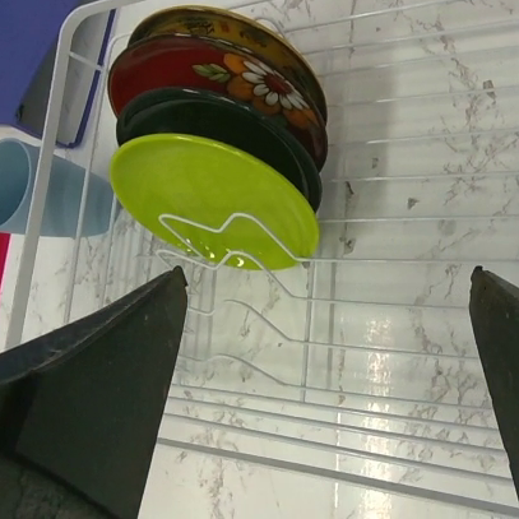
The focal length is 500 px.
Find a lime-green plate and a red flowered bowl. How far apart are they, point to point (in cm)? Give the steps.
Lime-green plate: at (198, 180), depth ≈ 31.8 cm
Red flowered bowl: at (170, 60), depth ≈ 31.1 cm
Offset across the image ≈ 7.6 cm
Depth offset = 31.8 − 31.1 = 0.7 cm
Straight-line distance = √(offset across the image² + depth offset²) = √(7.6² + 0.7²) = 7.6 cm
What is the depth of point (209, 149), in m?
0.294
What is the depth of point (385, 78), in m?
0.400
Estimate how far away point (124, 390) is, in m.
0.105
